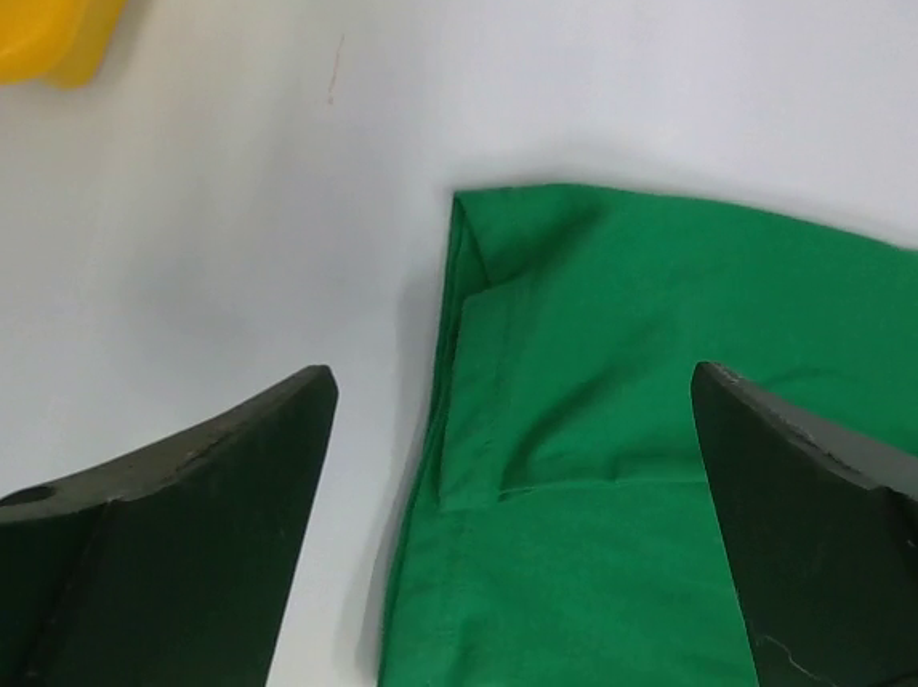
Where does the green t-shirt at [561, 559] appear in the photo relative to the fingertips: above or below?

Below.

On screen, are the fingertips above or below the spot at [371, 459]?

Above.

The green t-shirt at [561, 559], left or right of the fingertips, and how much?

0.7 in to the right.

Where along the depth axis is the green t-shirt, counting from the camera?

9.1 in.

